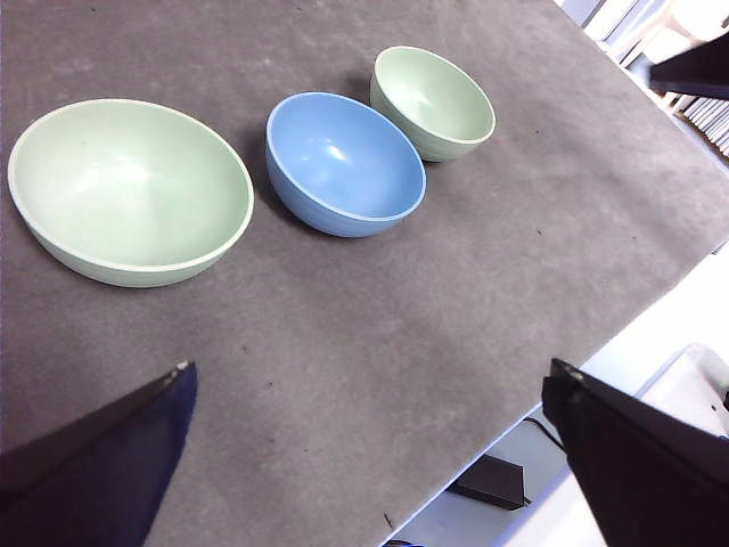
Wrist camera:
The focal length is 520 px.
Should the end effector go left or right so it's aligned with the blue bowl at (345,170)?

Left.

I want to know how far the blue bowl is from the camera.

About 47.7 cm.

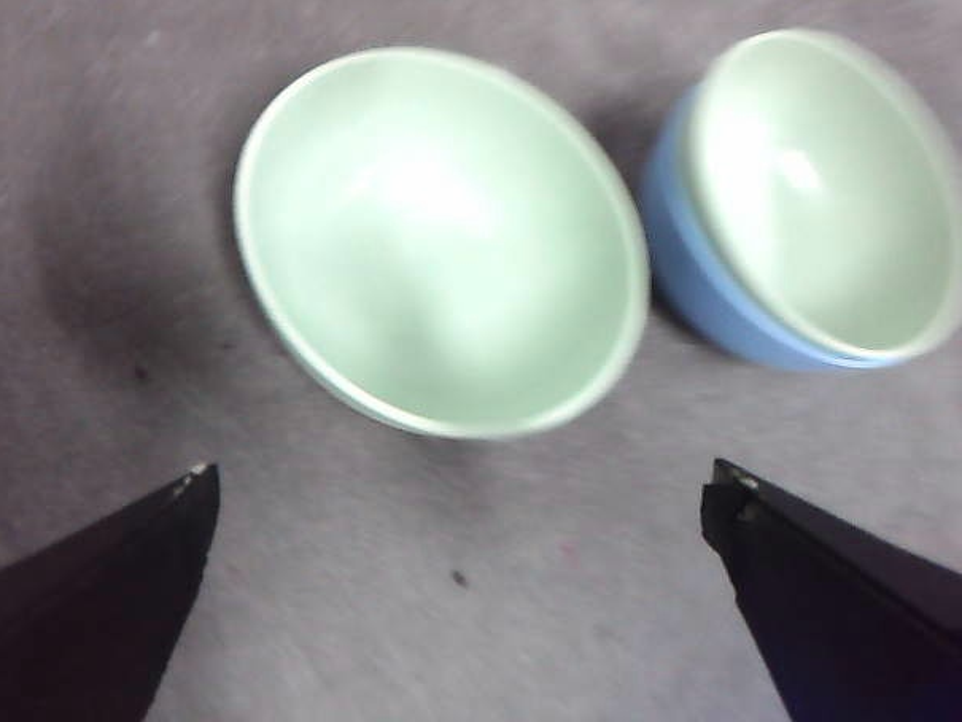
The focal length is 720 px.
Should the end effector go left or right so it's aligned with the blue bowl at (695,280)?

Right.

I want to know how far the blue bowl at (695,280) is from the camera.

About 29.0 cm.

